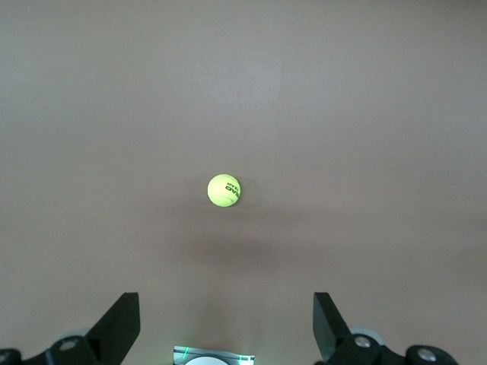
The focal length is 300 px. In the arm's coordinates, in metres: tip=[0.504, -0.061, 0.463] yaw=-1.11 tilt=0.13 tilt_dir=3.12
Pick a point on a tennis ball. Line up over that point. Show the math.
Tennis ball: pixel (224, 186)
Going straight down, the gripper lands at: (254, 170)
Error right in the picture ≈ -0.056 m
Error up in the picture ≈ -0.021 m
Picture right, in the arm's axes = (cos(yaw), sin(yaw)) = (cos(-1.11), sin(-1.11)) = (0.445, -0.896)
Picture up, in the arm's axes = (-sin(yaw), cos(yaw)) = (0.896, 0.445)
Move = error right · picture right + error up · picture up = -0.056 · (0.445, -0.896) + (-0.021) · (0.896, 0.445) = (-0.044, 0.041) m
Target = tip + move = (0.504, -0.061) + (-0.044, 0.041) = (0.460, -0.020) m
Length of the move = √((-0.044)² + 0.041²) = 0.060 m
Lined up already (within 0.02 m)? 0.060 ≥ 0.02, so no
